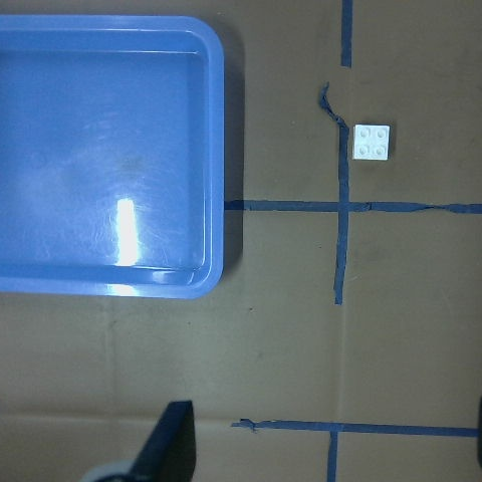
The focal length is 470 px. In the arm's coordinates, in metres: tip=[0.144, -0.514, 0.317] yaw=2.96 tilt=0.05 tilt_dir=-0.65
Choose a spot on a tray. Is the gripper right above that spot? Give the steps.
Tray: pixel (218, 151)
Going straight down, the gripper lands at: (326, 269)
Offset right in the picture ≈ -0.098 m
Offset up in the picture ≈ 0.118 m
Picture right, in the arm's axes = (cos(yaw), sin(yaw)) = (cos(2.96), sin(2.96)) = (-0.984, 0.181)
Picture up, in the arm's axes = (-sin(yaw), cos(yaw)) = (-0.181, -0.984)
Move = offset right × picture right + offset up × picture up = -0.098 × (-0.984, 0.181) + 0.118 × (-0.181, -0.984) = (0.075, -0.134) m
Goal = tip + move = (0.144, -0.514) + (0.075, -0.134) = (0.219, -0.648) m
Length of the move = √(0.075² + (-0.134)²) = 0.154 m
Lined up (within 0.02 m)? 0.154 ≥ 0.02, so no
